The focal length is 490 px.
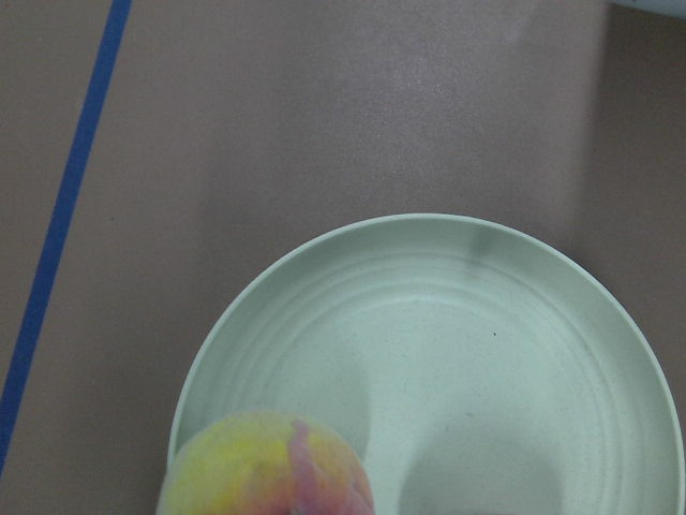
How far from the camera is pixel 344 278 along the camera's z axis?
0.784 ft

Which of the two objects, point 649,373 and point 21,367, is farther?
point 21,367

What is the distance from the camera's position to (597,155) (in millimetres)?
259

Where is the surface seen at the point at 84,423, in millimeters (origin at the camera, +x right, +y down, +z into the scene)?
(-128, 83, 243)

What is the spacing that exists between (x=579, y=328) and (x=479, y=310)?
1.86 inches

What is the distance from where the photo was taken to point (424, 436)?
0.787ft

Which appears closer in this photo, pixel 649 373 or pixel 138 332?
pixel 649 373

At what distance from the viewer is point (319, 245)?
22.7 centimetres

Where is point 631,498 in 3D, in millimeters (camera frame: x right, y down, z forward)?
(134, 113, 229)

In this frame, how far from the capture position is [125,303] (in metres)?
0.248

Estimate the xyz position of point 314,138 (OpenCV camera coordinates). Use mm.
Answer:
(-15, -61, 257)

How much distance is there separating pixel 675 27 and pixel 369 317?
0.229 m

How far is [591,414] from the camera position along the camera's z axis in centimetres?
23.8

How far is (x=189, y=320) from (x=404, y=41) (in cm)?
18.3

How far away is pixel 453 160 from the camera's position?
0.844 feet

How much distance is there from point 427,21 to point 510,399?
0.656 feet

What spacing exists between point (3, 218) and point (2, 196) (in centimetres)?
1.1

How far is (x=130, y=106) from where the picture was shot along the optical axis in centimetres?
25.6

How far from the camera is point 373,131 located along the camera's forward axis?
0.258 meters

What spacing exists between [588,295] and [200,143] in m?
0.205
